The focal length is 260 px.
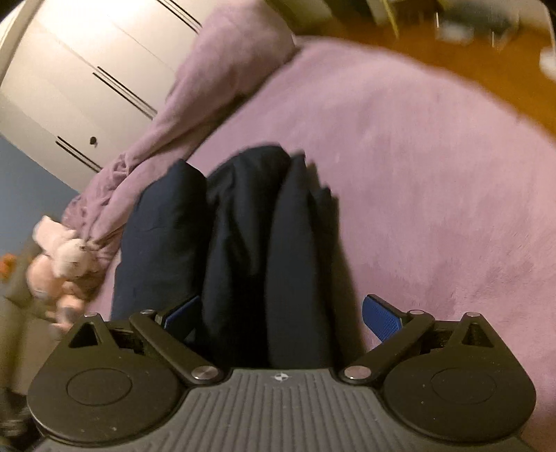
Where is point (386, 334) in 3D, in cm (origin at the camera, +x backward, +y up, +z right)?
(-9.8, -4.2, 4.5)

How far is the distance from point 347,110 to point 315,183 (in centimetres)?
11.4

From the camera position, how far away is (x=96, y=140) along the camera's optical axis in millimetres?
1836

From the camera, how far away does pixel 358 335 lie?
0.149 m

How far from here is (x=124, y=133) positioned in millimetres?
1888

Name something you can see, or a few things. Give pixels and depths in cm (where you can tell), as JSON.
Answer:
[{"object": "white wardrobe", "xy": [76, 70]}, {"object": "pale plush toy", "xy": [66, 257], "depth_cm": 72.3}]

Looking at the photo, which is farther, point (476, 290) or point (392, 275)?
point (392, 275)

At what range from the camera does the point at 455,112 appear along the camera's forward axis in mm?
175

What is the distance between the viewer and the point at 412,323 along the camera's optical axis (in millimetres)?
78

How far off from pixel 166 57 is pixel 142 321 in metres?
2.234

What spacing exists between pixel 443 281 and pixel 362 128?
18.7 centimetres

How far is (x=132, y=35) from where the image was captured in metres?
1.335

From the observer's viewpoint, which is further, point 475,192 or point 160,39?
point 160,39

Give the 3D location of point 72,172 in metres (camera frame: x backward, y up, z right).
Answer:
(-1.950, 0.629, -2.113)

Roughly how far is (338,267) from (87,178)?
110.04 inches

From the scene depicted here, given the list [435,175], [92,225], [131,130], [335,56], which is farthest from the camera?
[131,130]

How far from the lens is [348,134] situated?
0.264 m

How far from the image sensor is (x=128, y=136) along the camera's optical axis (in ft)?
6.297
